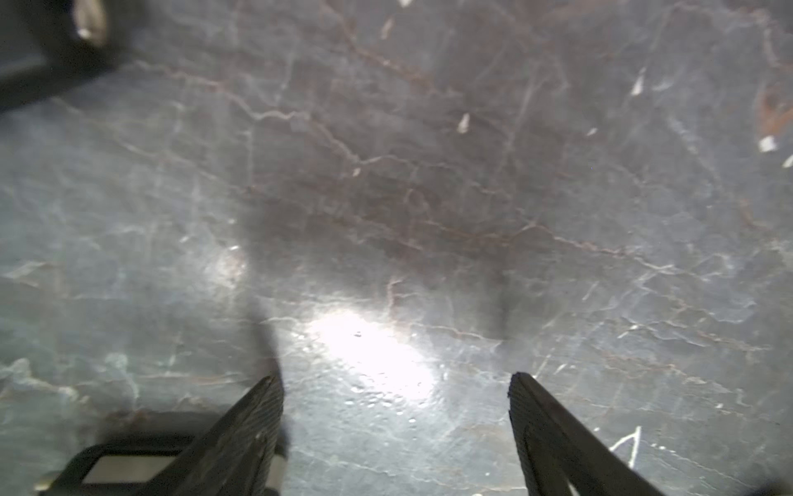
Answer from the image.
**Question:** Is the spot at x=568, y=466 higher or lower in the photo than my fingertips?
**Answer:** lower

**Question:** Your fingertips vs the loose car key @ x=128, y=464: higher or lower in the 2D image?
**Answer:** higher

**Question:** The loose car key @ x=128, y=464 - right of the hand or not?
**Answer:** no

